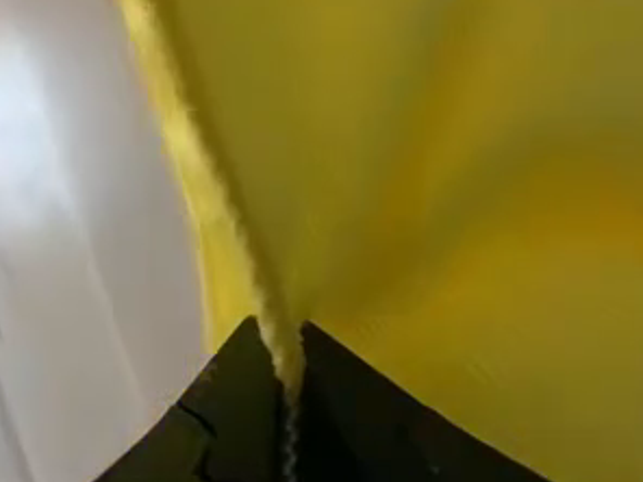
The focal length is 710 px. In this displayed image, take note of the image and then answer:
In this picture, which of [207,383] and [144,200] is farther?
[144,200]

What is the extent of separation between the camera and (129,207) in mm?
236

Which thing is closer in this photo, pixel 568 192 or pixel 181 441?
pixel 181 441

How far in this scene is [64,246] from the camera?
257mm

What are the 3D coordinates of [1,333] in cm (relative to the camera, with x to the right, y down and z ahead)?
(-13.9, 4.0, 29.0)

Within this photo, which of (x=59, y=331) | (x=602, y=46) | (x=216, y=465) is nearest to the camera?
(x=216, y=465)

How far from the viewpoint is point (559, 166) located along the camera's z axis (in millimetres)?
151

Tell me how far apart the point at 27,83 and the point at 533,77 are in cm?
18.3

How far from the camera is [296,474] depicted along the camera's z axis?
0.296 feet

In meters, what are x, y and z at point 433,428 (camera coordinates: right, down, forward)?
(0.011, 0.018, 0.072)

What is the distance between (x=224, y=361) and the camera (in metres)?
0.09

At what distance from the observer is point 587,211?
0.502 ft

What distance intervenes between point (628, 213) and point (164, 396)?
16.5 centimetres

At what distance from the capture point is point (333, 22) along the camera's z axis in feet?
0.49

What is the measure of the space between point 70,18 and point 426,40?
0.14 meters

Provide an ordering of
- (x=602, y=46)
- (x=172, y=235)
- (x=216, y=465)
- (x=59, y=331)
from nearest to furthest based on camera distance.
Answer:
(x=216, y=465) < (x=602, y=46) < (x=172, y=235) < (x=59, y=331)

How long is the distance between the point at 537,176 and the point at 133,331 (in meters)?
0.15

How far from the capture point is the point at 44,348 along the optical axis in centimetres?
27.8

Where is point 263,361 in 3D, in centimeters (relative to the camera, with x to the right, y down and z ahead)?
(-0.7, 1.5, 8.8)

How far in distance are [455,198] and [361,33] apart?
0.04 meters

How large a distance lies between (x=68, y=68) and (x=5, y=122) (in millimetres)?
44

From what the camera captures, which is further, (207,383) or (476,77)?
(476,77)

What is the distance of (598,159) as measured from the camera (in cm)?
15.0
